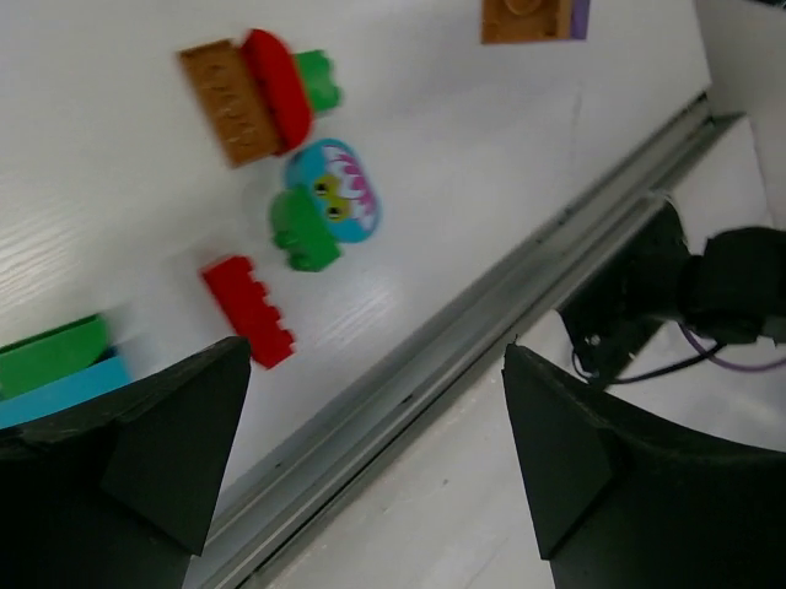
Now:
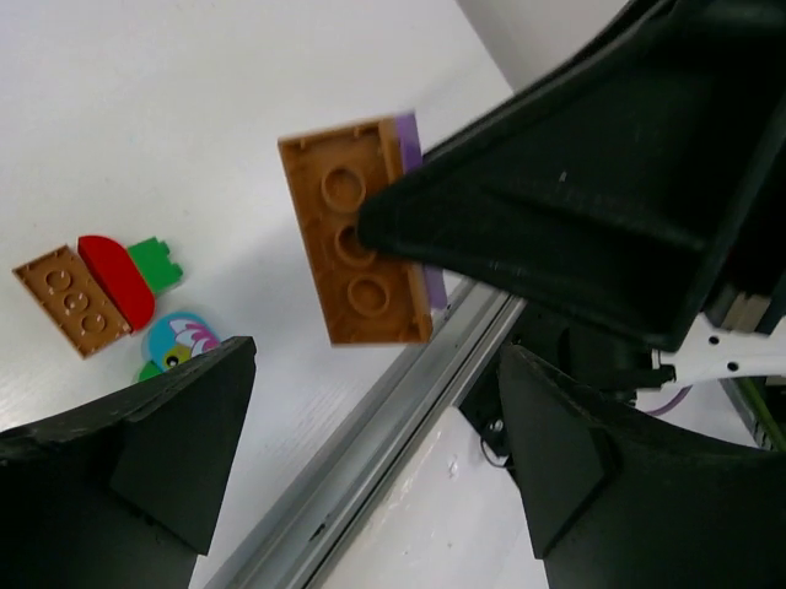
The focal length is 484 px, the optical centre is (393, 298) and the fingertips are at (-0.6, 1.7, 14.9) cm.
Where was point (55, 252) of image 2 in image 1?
[221, 43]
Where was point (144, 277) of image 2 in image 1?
[304, 92]
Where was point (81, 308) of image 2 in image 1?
[236, 113]
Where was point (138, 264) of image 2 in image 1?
[300, 76]
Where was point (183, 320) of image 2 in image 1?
[336, 149]
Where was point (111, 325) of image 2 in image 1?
[262, 139]
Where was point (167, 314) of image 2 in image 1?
[320, 139]
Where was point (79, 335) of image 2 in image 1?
[229, 142]
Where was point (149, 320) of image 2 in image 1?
[301, 142]
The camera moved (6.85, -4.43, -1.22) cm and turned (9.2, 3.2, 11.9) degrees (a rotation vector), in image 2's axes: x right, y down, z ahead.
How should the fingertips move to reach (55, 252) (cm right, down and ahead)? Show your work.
Same point in image 1: (221, 43)
Lens distortion: small
Without the rotation = (221, 43) rotated by (-9.2, -3.2, -11.9) degrees = (162, 171)
Shift in x = 162 − 55 = 107 px
Pixels from centre = 162 − 393 = -231 px
Depth = (focal length × move right − pixels from centre × move ahead) ÷ shift = (484 × 6.85 − (-231) × (-1.22)) ÷ 107 = (3315.4 − 281.82) ÷ 107 = 3033.58 ÷ 107 = 28.4 cm
Right of the camera ≈ -20.1 cm
Down from the camera ≈ -2.8 cm
Offset = (right, down, depth) − fingertips = (-20.1, -2.8, 28.4) − (-0.6, 1.7, 14.9) = (-19.5, -4.5, 13.5) cm
Would the fingertips close on that exact spot? no
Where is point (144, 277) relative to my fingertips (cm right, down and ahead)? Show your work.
Same point in image 1: (304, 92)
Lens distortion: small
Without the rotation = (304, 92) rotated by (-9.2, -3.2, -11.9) degrees = (250, 200)
Shift in x = 250 − 144 = 106 px
Pixels from centre = 250 − 393 = -143 px
Depth = (focal length × move right − pixels from centre × move ahead) ÷ shift = (484 × 6.85 − (-143) × (-1.22)) ÷ 106 = (3315.4 − 174.46) ÷ 106 = 3140.94 ÷ 106 = 29.6 cm
Right of the camera = (x − centre x) × depth ÷ focal length = (144 − 393) × 29.6 ÷ 484 = -15.2 cm
Down from the camera = (y − centre y) × depth ÷ focal length = (277 − 298) × 29.6 ÷ 484 = -1.3 cm
Offset = (right, down, depth) − fingertips = (-15.2, -1.3, 29.6) − (-0.6, 1.7, 14.9) = (-14.6, -3.0, 14.7) cm
Would the fingertips close on that exact spot? no
